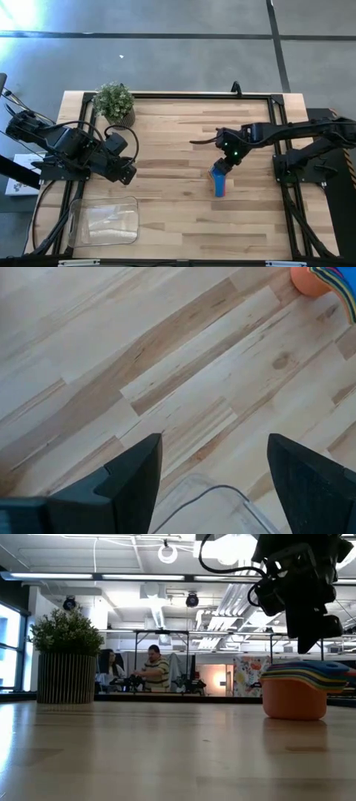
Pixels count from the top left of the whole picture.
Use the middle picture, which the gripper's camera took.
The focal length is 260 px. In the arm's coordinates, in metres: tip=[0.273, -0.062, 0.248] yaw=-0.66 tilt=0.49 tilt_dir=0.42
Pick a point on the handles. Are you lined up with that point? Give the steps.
Handles: at (355, 293)
Spot straight below the gripper: (157, 428)
Gap right in the image ~ 0.263 m
Gap up in the image ~ 0.185 m
Image right, in the arm's axes = (cos(yaw), sin(yaw)) = (cos(-0.66), sin(-0.66)) = (0.790, -0.613)
Image up, in the arm's axes = (-sin(yaw), cos(yaw)) = (0.613, 0.790)
Move = gap right * image right + gap up * image up = 0.263 * (0.790, -0.613) + 0.185 * (0.613, 0.790) = (0.321, -0.015) m
Target = tip + move = (0.273, -0.062) + (0.321, -0.015) = (0.594, -0.077) m
Length of the move = sqrt(0.321**2 + (-0.015)**2) = 0.321 m
Lined up (within 0.02 m)? 0.321 >= 0.02, so no
